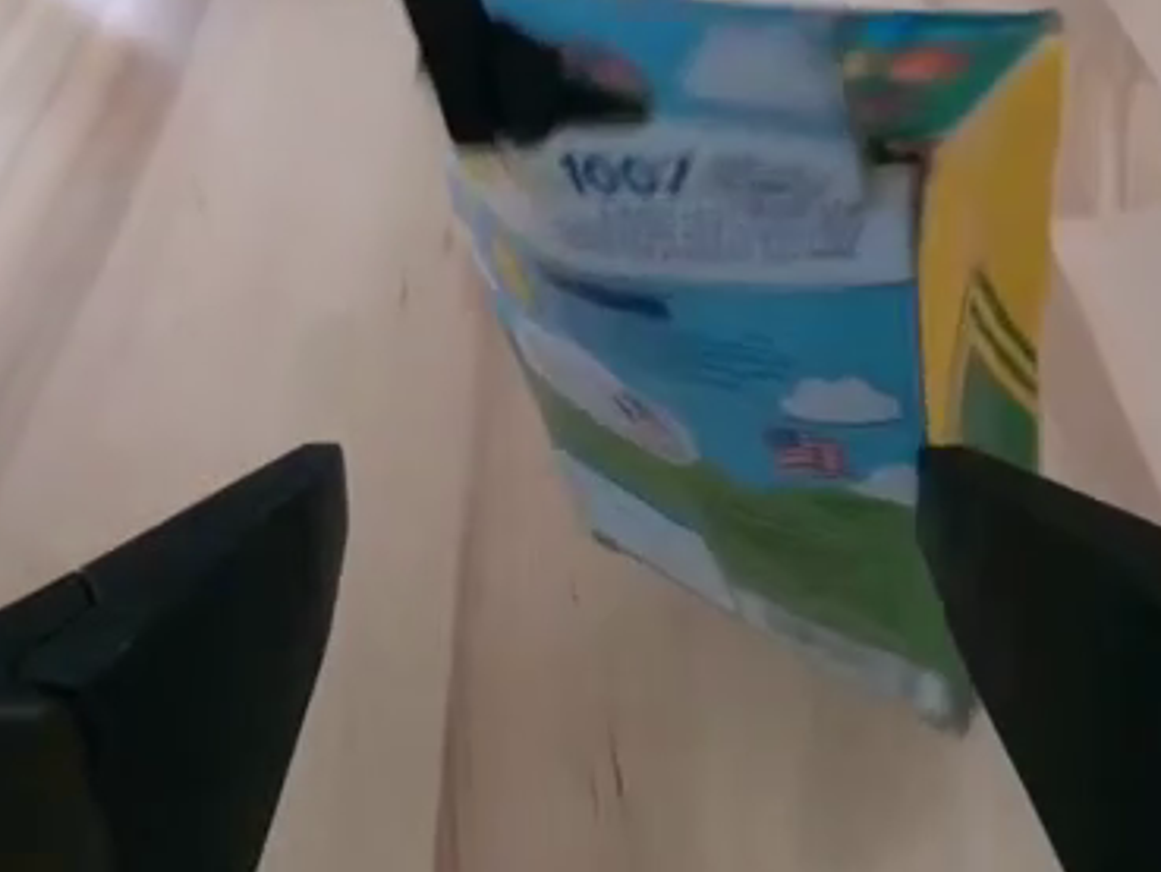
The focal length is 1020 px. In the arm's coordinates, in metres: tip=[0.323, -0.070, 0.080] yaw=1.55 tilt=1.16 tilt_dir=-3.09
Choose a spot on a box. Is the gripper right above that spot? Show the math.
Box: pixel (769, 253)
Going straight down, the gripper lands at: (699, 815)
Gap right in the image ≈ 0.016 m
Gap up in the image ≈ 0.012 m
Image right, in the arm's axes = (cos(yaw), sin(yaw)) = (cos(1.55), sin(1.55)) = (0.021, 1.000)
Image up, in the arm's axes = (-sin(yaw), cos(yaw)) = (-1.000, 0.021)
Move = gap right × image right + gap up × image up = 0.016 × (0.021, 1.000) + 0.012 × (-1.000, 0.021) = (-0.012, 0.016) m
New position = tip + move = (0.323, -0.070) + (-0.012, 0.016) = (0.311, -0.054) m
Length of the move = √((-0.012)² + 0.016²) = 0.02000 m
Lined up (within 0.02 m)? 0.02000 ≥ 0.02, so no
